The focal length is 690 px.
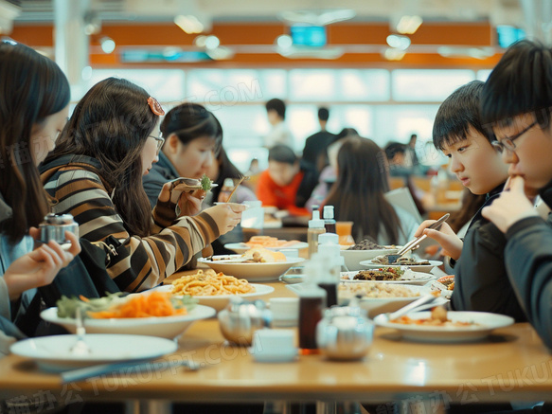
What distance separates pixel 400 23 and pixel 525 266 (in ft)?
34.9

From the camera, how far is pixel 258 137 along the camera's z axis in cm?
1507

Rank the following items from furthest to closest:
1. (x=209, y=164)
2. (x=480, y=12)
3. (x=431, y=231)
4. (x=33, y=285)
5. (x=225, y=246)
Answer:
(x=480, y=12)
(x=209, y=164)
(x=225, y=246)
(x=431, y=231)
(x=33, y=285)

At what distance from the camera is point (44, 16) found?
13.0m

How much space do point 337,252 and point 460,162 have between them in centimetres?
55

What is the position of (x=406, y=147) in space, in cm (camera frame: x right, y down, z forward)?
(166, -76, 867)

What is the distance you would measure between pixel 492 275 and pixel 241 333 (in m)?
0.60

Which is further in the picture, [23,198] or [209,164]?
[209,164]

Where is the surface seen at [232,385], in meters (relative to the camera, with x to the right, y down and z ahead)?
(-0.07, 0.27, 1.04)

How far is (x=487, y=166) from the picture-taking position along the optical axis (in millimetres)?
2132

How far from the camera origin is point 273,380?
106cm

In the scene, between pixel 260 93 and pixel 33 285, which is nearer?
pixel 33 285

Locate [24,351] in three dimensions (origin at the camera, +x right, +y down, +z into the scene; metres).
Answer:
(-0.42, 0.24, 1.17)

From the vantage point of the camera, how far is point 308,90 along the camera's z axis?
579 inches

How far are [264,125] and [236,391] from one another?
14.3 meters

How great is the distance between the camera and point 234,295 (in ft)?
5.54

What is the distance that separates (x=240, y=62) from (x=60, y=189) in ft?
40.5

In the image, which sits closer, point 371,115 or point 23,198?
point 23,198

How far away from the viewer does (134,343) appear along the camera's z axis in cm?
124

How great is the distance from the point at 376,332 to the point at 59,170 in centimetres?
129

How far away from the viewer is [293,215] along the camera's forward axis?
564 centimetres

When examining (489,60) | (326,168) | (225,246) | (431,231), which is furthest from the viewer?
(489,60)

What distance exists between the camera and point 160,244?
221 cm
